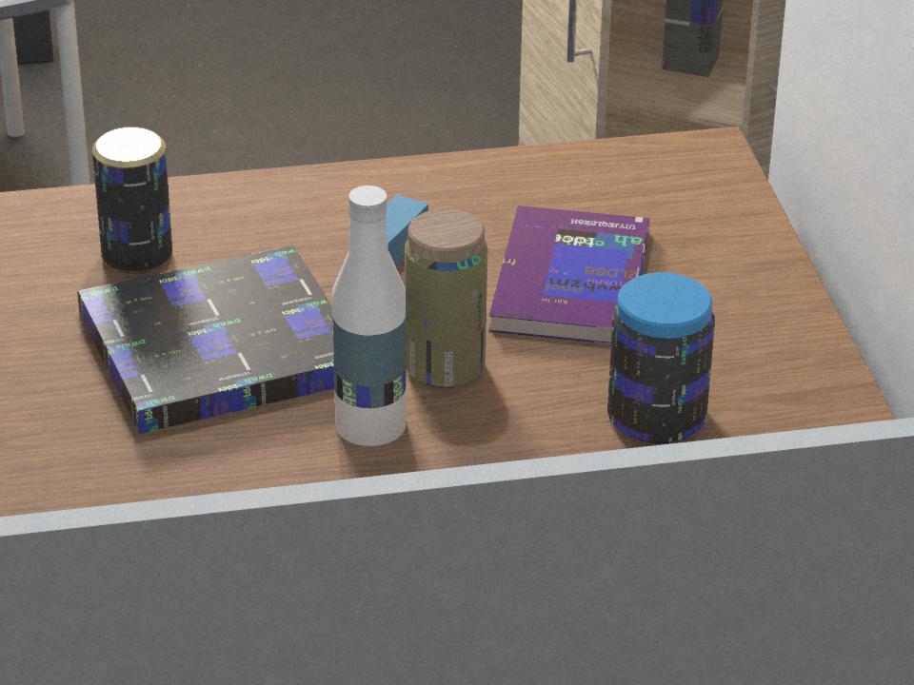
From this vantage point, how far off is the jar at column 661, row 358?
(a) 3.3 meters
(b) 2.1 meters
(b)
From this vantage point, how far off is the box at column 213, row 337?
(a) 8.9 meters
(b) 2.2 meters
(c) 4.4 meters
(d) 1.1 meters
(b)
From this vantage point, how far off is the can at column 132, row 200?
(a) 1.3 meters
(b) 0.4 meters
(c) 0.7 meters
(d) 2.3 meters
(d)
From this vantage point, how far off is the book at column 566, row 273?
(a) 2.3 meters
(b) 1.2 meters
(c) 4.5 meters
(a)
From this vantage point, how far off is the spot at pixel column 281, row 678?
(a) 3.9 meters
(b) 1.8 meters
(b)
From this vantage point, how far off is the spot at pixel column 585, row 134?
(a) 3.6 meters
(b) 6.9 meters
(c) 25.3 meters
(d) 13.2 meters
(a)
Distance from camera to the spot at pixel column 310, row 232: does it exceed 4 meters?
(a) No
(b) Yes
(a)
